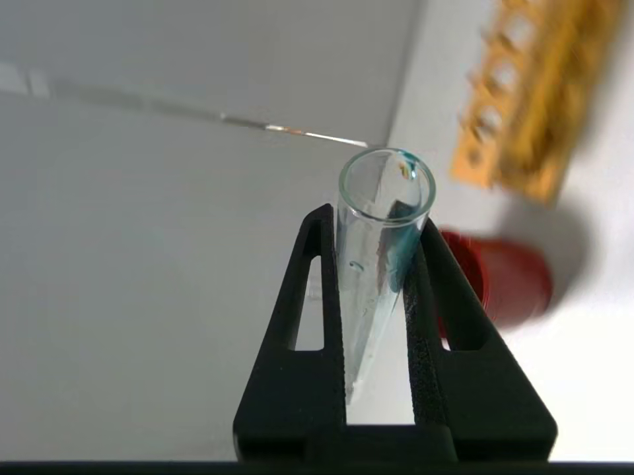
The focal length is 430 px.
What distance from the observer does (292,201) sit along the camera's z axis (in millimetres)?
477

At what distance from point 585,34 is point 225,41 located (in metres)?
0.288

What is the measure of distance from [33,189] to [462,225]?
0.375 meters

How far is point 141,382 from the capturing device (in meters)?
0.472

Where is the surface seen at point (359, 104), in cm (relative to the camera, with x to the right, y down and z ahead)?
(4.8, -14.8, 47.1)

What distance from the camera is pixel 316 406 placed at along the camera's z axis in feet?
0.233

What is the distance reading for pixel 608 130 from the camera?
11.66 inches

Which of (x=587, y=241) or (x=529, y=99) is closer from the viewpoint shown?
(x=587, y=241)

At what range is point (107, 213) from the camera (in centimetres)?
38.5

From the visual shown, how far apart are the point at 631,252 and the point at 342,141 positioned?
0.968 feet

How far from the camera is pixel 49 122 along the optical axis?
1.109 ft

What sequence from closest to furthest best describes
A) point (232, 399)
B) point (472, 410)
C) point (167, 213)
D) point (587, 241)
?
point (472, 410) → point (587, 241) → point (167, 213) → point (232, 399)

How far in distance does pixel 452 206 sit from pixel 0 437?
494 millimetres

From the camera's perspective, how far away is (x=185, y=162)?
1.319ft

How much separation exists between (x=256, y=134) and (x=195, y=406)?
0.336 meters

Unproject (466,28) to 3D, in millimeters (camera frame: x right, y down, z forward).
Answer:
(146, -205, 408)

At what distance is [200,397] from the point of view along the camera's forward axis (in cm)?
52.2

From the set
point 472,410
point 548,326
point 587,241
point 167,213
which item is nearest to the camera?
point 472,410

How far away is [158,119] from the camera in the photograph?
37.6 centimetres

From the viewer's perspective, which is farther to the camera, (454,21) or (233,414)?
(233,414)

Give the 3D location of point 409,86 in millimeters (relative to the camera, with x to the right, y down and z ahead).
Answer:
(105, -171, 475)

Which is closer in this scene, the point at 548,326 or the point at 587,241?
the point at 587,241

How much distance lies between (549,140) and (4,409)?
1.767 feet
